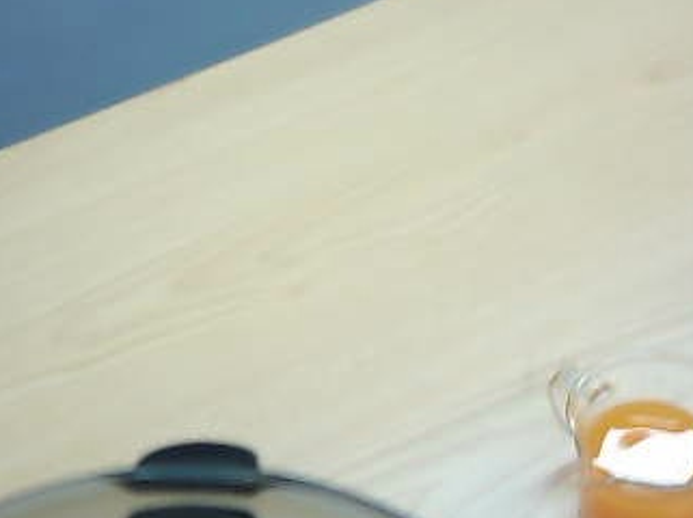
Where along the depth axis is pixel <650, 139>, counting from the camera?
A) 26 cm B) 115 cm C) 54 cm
C)
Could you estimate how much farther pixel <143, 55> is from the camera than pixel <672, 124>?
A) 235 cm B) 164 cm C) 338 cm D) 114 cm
D)
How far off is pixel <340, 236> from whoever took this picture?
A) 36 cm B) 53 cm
B)
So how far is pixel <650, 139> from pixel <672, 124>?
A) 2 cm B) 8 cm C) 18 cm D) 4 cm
A)
